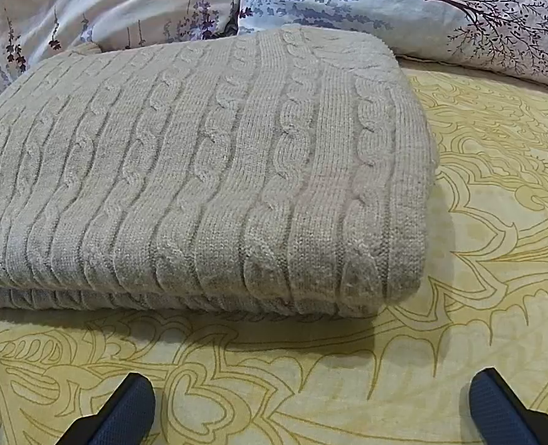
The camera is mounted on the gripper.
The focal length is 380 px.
[request] I'd like the distance from the camera to the spot at [507, 235]. [cm]
[reply] 14.1 cm
[request] Is the spot at [444, 8] nearer than 50 cm to the camera or not? (Y/N)
[reply] Y
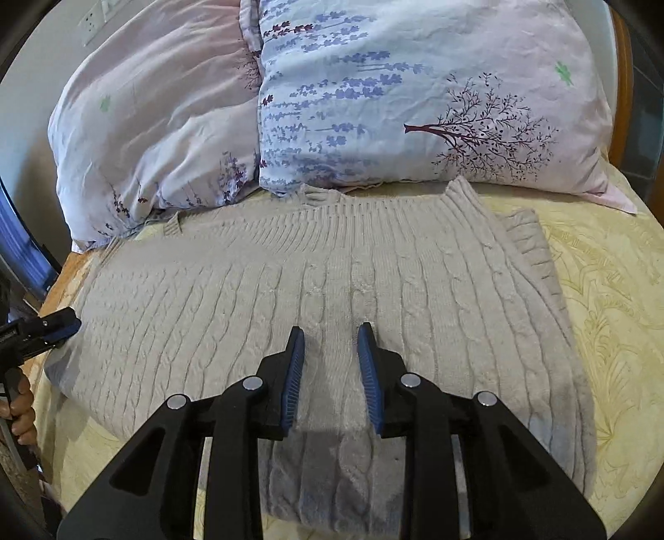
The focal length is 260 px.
[request] I'd like the distance from the camera to the spot at [126, 164]. [cm]
[reply] 23.3 cm
[request] Is the spot at [453, 189] nearer than 10 cm to the camera or not? (Y/N)
[reply] N
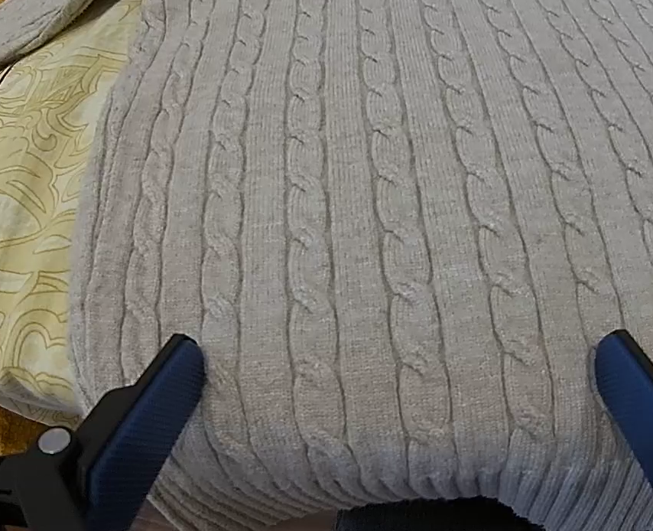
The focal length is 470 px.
[request] I'd like the distance from the camera to the spot at [589, 30]. [cm]
[reply] 15.6 cm
[request] Is the spot at [469, 31] nearer than 40 cm to the camera or not? (Y/N)
[reply] Y
